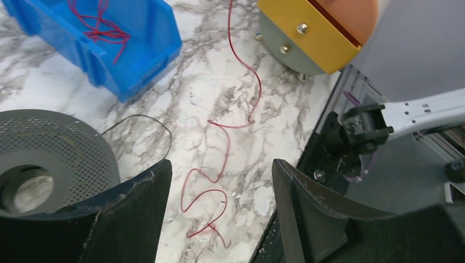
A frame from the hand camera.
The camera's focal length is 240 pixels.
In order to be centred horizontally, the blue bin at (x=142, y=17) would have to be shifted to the right.
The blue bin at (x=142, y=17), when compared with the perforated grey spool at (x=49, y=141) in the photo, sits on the right.
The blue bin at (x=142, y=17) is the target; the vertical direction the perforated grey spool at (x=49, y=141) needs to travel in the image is up.
